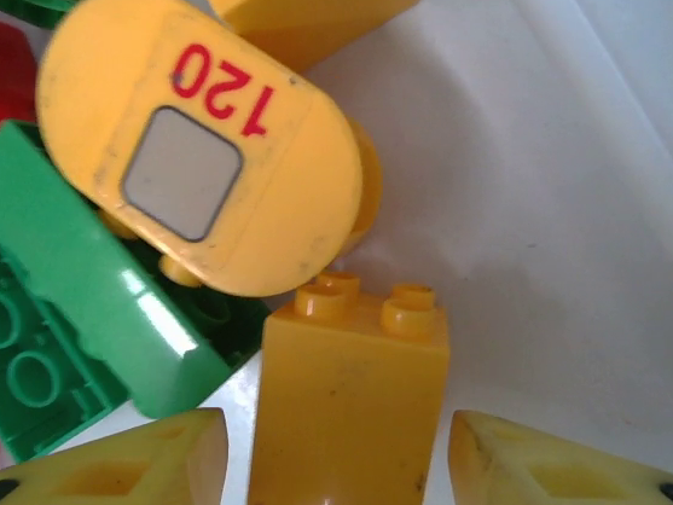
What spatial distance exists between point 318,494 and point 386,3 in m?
0.09

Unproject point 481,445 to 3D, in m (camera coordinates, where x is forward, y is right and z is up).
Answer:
(0.076, 0.023, -0.031)

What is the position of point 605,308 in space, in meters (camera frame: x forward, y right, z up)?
(0.099, 0.056, -0.012)

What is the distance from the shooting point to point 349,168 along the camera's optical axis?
74 millimetres

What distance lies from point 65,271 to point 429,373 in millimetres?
69

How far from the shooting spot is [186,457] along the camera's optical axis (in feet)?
0.23

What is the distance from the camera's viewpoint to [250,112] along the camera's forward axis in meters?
0.08

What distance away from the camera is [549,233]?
99 millimetres

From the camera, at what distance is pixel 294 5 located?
0.08 m

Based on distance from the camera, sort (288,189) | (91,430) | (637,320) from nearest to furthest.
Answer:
(288,189) → (637,320) → (91,430)

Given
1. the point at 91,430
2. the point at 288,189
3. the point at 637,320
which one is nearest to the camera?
the point at 288,189

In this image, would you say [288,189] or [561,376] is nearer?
[288,189]

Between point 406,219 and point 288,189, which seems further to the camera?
point 406,219

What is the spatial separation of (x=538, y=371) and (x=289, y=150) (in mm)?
72

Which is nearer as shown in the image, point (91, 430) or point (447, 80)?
point (447, 80)

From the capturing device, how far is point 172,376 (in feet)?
0.28

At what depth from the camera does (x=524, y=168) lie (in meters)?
0.10

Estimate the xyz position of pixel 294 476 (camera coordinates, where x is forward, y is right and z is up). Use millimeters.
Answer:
(84, -8, -40)

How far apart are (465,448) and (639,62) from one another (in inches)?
2.60

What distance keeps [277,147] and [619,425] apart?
9.2cm

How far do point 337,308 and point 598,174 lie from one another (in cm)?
6.0

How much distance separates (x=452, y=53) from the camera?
0.10 meters

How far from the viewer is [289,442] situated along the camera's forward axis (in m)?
0.08
